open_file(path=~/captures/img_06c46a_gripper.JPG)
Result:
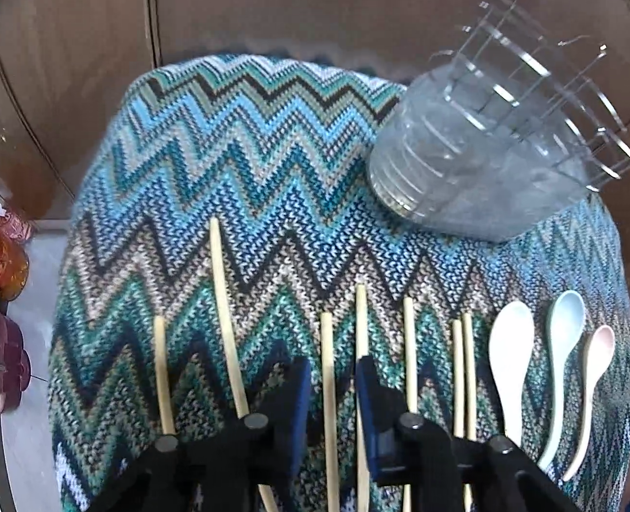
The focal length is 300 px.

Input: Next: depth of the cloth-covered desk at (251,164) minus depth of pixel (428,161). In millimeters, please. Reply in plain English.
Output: Measured from the camera, the cloth-covered desk at (251,164) sits behind pixel (428,161) by 47 millimeters.
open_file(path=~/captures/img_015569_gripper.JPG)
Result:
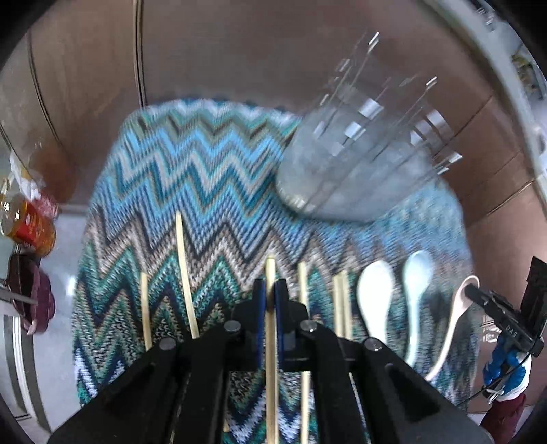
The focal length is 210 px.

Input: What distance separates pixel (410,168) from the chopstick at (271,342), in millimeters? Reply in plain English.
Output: As the crow flies, pixel (410,168) to the chopstick at (271,342) is 187 millimeters.
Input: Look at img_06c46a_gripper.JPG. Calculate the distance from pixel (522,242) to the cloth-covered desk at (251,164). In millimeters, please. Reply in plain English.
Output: The actual distance between pixel (522,242) and the cloth-covered desk at (251,164) is close to 222 millimeters.
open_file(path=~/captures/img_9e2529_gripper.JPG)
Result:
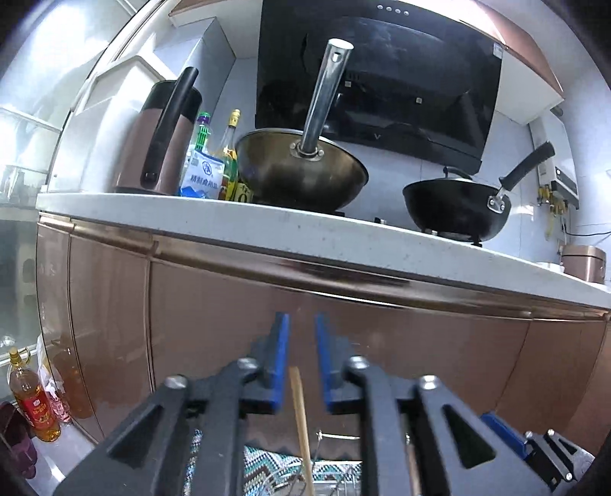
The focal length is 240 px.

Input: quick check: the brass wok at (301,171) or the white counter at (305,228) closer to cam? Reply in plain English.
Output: Comparing the brass wok at (301,171) and the white counter at (305,228), the smaller distance from the camera belongs to the white counter.
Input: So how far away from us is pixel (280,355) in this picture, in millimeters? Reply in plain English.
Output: The camera is separated from pixel (280,355) by 87 millimeters.
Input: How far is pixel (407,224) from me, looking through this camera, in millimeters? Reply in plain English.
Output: The distance between the lens and pixel (407,224) is 791 millimeters.
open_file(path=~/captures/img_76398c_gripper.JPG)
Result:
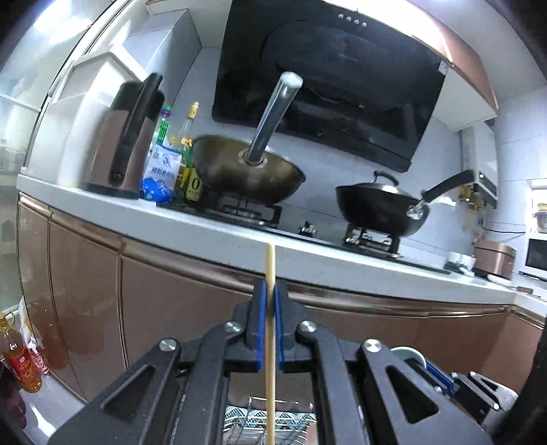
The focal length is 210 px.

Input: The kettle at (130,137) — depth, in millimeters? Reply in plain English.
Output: In this image, the depth of the kettle at (130,137) is roughly 300 millimeters.
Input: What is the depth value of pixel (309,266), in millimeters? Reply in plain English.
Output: Judging by eye, pixel (309,266) is 274 millimeters from the camera.
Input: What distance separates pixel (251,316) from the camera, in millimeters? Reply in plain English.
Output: Relative to the camera, pixel (251,316) sits at a depth of 84 millimeters.
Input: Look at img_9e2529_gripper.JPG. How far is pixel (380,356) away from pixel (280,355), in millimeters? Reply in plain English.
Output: The segment joining pixel (380,356) and pixel (280,355) has a length of 199 millimeters.
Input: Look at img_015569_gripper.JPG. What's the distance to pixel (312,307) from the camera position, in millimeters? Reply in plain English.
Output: The distance between the lens and pixel (312,307) is 177 millimeters.
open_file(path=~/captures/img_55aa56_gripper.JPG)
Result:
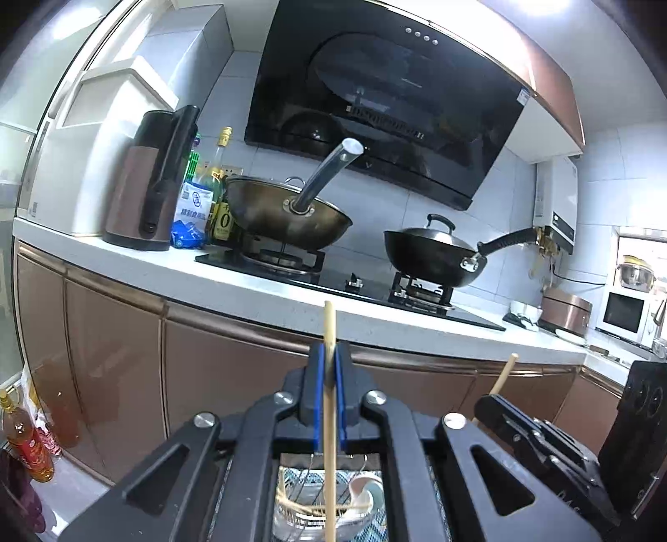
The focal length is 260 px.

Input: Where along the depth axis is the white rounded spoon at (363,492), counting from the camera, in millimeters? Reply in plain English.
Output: The white rounded spoon at (363,492) is at a depth of 254 millimeters.
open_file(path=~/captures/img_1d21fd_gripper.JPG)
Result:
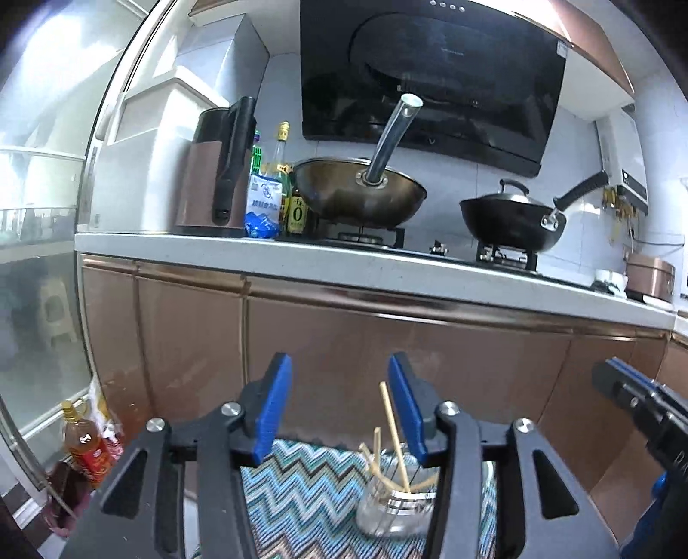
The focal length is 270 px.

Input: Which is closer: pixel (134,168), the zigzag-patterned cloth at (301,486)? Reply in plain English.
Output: Pixel (134,168) and the zigzag-patterned cloth at (301,486) differ in depth, and the closer of them is the zigzag-patterned cloth at (301,486).
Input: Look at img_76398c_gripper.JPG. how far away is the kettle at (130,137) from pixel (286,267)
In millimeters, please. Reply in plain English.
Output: The kettle at (130,137) lies at a distance from pixel (286,267) of about 361 millimeters.
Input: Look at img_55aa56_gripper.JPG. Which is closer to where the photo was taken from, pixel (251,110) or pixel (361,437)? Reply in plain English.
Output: Of the two, pixel (251,110) and pixel (361,437), the one nearest the camera is pixel (361,437).
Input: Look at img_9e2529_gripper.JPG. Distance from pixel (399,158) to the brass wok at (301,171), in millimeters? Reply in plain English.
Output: The 3D distance between the brass wok at (301,171) and pixel (399,158) comes to 549 millimeters.
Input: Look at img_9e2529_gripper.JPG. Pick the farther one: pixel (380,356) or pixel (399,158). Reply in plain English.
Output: Measured from the camera, the farther of pixel (380,356) and pixel (399,158) is pixel (399,158).
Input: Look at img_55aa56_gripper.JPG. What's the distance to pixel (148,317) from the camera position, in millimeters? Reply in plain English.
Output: The estimated depth of pixel (148,317) from the camera is 321 millimeters.
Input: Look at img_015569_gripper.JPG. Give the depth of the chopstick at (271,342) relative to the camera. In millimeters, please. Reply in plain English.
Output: The chopstick at (271,342) appears at a camera distance of 147 millimeters.
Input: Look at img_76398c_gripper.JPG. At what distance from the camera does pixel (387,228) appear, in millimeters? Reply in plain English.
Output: Along the camera's viewing axis, pixel (387,228) is 527 millimeters out.
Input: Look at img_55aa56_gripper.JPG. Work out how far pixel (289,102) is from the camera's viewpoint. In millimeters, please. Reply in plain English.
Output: Pixel (289,102) has a depth from the camera of 665 millimeters.
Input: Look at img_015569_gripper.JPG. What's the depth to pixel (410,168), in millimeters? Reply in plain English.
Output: Along the camera's viewing axis, pixel (410,168) is 150 millimeters out.
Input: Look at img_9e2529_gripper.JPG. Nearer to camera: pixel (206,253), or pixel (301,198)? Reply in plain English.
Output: Of pixel (206,253) and pixel (301,198), the one in front from the camera's view is pixel (206,253).
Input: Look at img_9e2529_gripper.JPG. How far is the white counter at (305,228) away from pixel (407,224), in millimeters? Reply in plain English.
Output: The white counter at (305,228) and pixel (407,224) sit about 677 millimeters from each other.
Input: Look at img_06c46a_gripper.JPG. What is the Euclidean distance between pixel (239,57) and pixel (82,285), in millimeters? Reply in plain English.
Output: The distance separating pixel (239,57) and pixel (82,285) is roughly 237 millimeters.
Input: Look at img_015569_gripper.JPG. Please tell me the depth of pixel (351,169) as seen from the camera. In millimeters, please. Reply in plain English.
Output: Pixel (351,169) appears at a camera distance of 153 millimeters.
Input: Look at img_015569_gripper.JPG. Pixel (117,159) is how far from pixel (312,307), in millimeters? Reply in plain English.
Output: Taking depth into account, pixel (312,307) and pixel (117,159) are 255 millimeters apart.
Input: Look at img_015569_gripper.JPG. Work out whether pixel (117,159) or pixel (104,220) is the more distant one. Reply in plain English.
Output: Of the two, pixel (117,159) and pixel (104,220), the farther is pixel (117,159).
